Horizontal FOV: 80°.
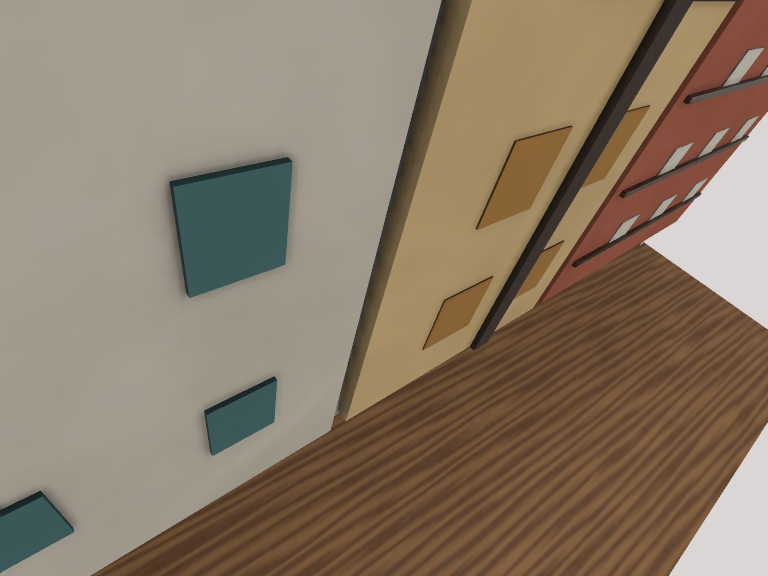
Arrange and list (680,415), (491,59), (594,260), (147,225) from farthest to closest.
(680,415) → (594,260) → (491,59) → (147,225)

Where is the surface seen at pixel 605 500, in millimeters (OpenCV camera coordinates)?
(1117, 1072, 2328)

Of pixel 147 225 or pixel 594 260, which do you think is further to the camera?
pixel 594 260

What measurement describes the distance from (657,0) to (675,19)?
7.3cm

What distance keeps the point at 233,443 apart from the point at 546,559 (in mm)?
1814

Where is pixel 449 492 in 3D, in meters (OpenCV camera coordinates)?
(0.311, 0.972, 2.194)

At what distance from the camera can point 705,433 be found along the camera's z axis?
9.029 ft

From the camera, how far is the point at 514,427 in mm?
2512

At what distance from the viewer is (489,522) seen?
2.135 m

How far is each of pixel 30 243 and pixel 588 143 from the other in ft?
3.234

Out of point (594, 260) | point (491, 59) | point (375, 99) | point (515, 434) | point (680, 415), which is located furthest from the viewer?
point (680, 415)

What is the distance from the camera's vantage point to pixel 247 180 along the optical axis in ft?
1.609

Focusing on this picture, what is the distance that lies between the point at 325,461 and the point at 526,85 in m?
1.914

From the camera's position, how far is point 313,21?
428mm

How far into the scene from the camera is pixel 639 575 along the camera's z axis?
210.9 cm

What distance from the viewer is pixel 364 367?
1073 mm

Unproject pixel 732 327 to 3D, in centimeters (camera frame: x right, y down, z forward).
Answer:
(264.9, 30.0, 350.7)

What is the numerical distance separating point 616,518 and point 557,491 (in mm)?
304

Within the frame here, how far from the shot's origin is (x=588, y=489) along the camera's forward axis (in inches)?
92.52

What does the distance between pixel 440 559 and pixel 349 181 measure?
1922 mm

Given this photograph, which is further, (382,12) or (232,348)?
(232,348)

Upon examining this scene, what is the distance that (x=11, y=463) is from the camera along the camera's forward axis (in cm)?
56.9
